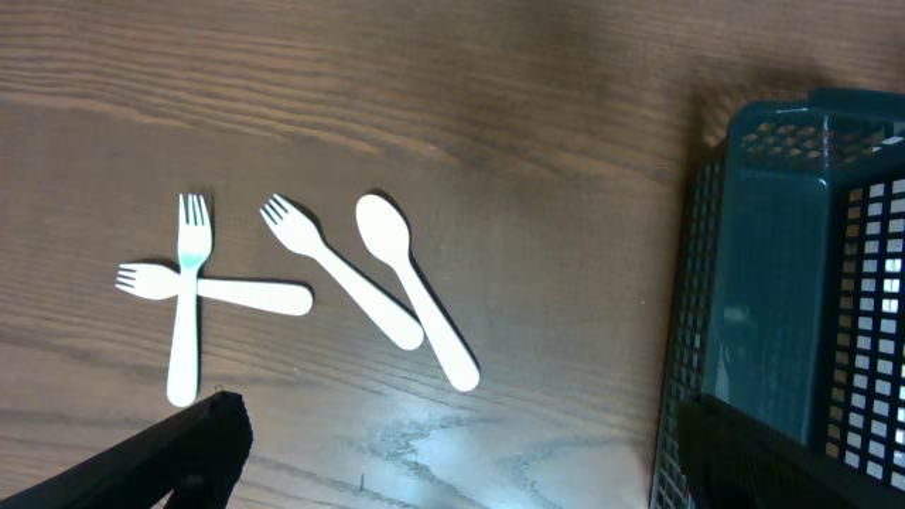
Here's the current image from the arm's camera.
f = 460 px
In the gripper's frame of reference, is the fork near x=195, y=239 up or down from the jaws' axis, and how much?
2.8 inches down.
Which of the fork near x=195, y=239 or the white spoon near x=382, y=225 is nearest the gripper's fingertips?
The white spoon.
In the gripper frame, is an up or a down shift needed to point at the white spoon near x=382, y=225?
Down.
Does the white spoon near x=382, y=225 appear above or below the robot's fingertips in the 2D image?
Above.
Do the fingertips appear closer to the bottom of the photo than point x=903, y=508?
No.
